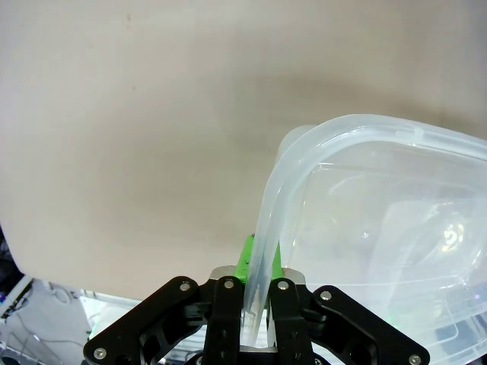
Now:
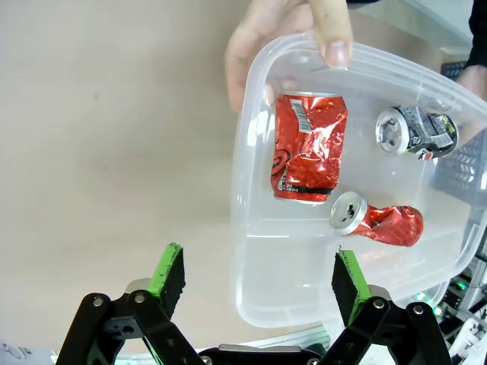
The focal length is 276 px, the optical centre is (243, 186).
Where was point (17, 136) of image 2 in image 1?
[49, 59]
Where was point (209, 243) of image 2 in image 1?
[244, 180]
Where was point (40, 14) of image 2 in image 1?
out of view
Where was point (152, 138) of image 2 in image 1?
[184, 53]
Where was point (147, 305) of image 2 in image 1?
on the gripper
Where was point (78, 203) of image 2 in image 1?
[104, 124]
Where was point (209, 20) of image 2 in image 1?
out of view
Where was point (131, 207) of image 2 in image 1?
[157, 129]
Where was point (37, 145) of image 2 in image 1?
[67, 66]
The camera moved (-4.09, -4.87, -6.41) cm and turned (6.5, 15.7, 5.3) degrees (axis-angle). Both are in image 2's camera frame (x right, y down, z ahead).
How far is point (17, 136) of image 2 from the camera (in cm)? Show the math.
Same point in image 1: (49, 59)
Lens distortion: too large to triangulate
Estimated depth ≈ 27.7 cm
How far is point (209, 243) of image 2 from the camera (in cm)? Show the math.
Same point in image 1: (244, 180)
Lens distortion: small
Without the rotation = (244, 180) rotated by (-6.5, -15.7, -5.3) degrees = (167, 215)
Disparity in x = 167 − 209 = -42 px
Pixels from centre = 167 − 243 = -76 px
Depth = (focal length × move right − pixels from centre × move ahead) ÷ disparity = (276 × (-4.09) − (-76) × (-6.41)) ÷ (-42) = (-1128.84 − 487.16) ÷ (-42) = -1616 ÷ (-42) = 38.5 cm
